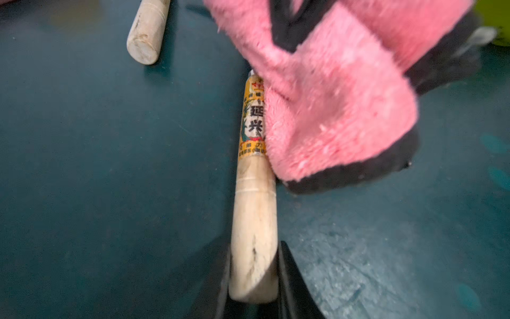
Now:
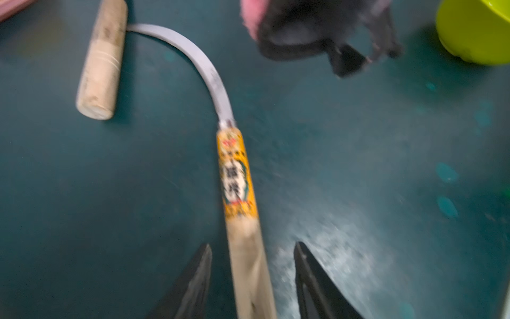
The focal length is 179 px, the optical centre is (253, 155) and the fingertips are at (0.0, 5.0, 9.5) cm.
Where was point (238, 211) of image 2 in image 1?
[256, 146]
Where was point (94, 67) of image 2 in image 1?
[145, 13]
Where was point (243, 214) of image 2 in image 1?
[261, 150]
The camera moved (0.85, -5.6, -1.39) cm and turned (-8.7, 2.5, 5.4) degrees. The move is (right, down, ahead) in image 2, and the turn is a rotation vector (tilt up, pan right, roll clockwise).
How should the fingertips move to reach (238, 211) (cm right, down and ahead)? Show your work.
Match in image 1: (256, 146)
Lens distortion: small
Corrected for the turn = (256, 146) rotated by (8.7, -2.5, -5.4) degrees = (246, 118)
Parallax in y = 118 - 211 = -93 px
Pixels from centre = 118 - 155 = -37 px
Depth = (focal length * move down - pixels from centre * move ahead) / parallax = (179 * (-5.6) - (-37) * (-1.39)) / (-93) = (-1002.4 - 51.43) / (-93) = -1053.83 / (-93) = 11.3 cm
Right of the camera ~ -0.9 cm
Down from the camera ~ 3.3 cm
Offset = (right, down, depth) - fingertips = (-0.9, 3.3, 11.3) - (0.0, 5.0, 9.5) = (-0.9, -1.7, 1.8) cm
Is that point where the fingertips would close? no
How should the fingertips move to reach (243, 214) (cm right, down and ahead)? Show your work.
Match in image 1: (261, 150)
Lens distortion: small
Corrected for the turn = (261, 150) rotated by (8.7, -2.5, -5.4) degrees = (251, 122)
Parallax in y = 122 - 214 = -92 px
Pixels from centre = 122 - 155 = -33 px
Depth = (focal length * move down - pixels from centre * move ahead) / parallax = (179 * (-5.6) - (-33) * (-1.39)) / (-92) = (-1002.4 - 45.87) / (-92) = -1048.27 / (-92) = 11.4 cm
Right of the camera ~ -0.6 cm
Down from the camera ~ 3.5 cm
Offset = (right, down, depth) - fingertips = (-0.6, 3.5, 11.4) - (0.0, 5.0, 9.5) = (-0.6, -1.5, 1.9) cm
Is that point where the fingertips would close? no
